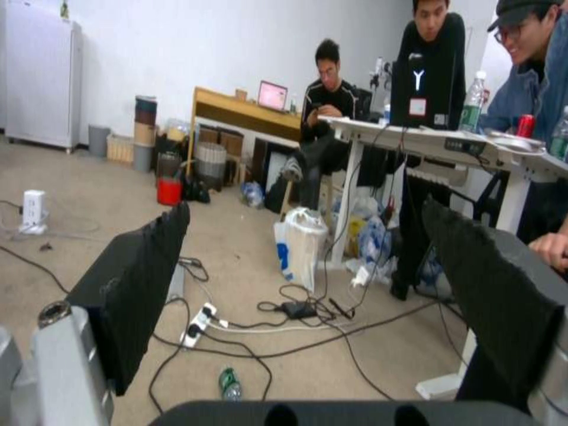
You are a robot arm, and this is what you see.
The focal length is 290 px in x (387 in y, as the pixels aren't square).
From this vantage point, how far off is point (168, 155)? 2.63 meters
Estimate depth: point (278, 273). 1.74 meters
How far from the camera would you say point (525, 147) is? 0.90 meters
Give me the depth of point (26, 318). 0.97 meters
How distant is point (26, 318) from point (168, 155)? 1.80 meters
